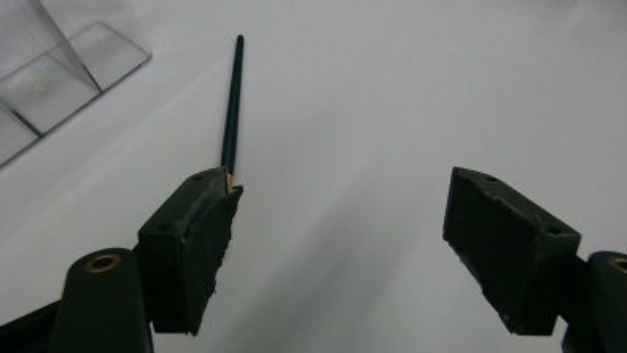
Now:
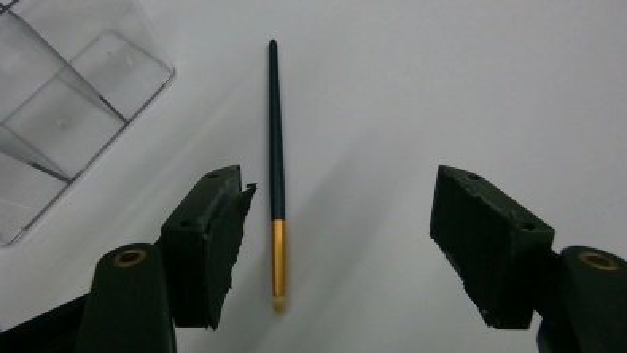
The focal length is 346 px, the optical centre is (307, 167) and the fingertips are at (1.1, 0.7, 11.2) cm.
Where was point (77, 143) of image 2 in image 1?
[53, 107]
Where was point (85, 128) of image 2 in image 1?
[63, 94]
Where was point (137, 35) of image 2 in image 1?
[123, 27]
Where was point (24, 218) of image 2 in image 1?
out of view
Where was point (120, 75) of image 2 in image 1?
[103, 55]
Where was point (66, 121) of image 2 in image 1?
[47, 89]
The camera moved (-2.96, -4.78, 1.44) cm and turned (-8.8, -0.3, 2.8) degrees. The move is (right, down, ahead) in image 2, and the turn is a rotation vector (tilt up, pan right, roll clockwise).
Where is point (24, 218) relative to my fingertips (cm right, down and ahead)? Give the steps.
Same point in image 1: out of view, so can't triangulate
Depth: about 17.2 cm
Right of the camera = (x - centre x) * depth / focal length = (24 - 307) * 17.2 / 346 = -14.1 cm
Down from the camera = (y - centre y) * depth / focal length = (218 - 167) * 17.2 / 346 = 2.5 cm
From the fingertips = (right, down, depth) - fingertips = (-14.1, 2.5, 17.2) - (1.1, 0.7, 11.2) = (-15.2, 1.8, 6.0) cm
Would closing now pinch that exact spot? no
